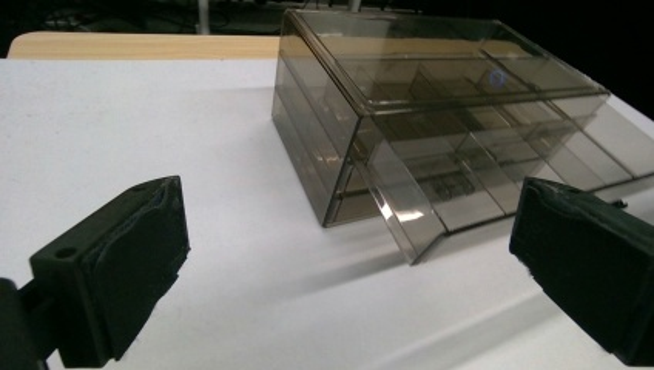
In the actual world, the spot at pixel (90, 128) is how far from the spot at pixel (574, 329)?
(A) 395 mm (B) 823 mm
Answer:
(A) 395 mm
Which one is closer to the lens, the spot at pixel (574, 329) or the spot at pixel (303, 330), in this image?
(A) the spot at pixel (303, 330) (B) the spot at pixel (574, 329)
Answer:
(A) the spot at pixel (303, 330)
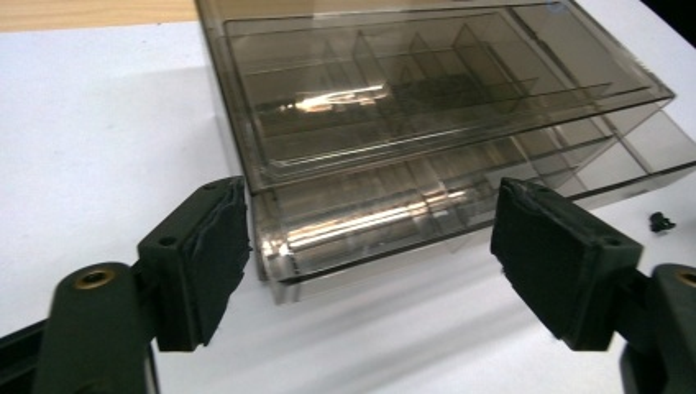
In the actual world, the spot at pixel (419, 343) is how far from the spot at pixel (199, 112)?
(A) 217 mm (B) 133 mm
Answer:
(A) 217 mm
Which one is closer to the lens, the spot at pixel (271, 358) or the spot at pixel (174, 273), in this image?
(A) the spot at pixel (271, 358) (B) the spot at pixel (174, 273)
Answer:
(B) the spot at pixel (174, 273)
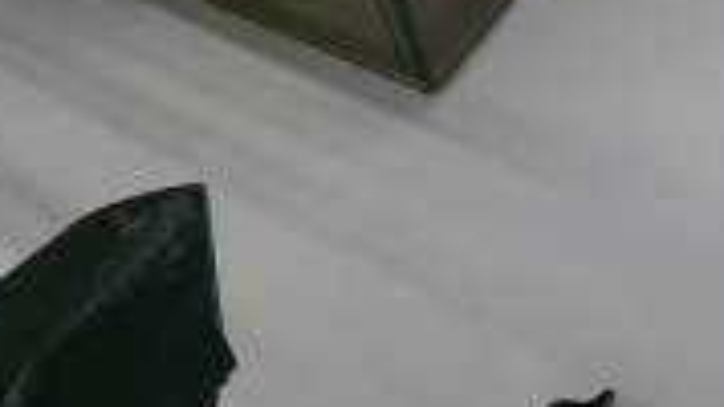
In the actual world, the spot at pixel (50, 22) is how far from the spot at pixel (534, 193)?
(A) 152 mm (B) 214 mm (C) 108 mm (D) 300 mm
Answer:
(A) 152 mm
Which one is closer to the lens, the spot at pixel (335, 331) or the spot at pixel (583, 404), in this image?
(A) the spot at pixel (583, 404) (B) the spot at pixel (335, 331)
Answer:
(A) the spot at pixel (583, 404)
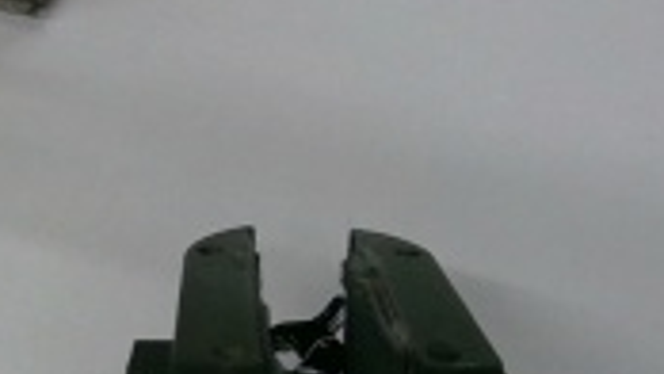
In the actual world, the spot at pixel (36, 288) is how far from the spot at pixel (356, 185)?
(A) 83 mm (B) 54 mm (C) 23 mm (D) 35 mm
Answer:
(B) 54 mm
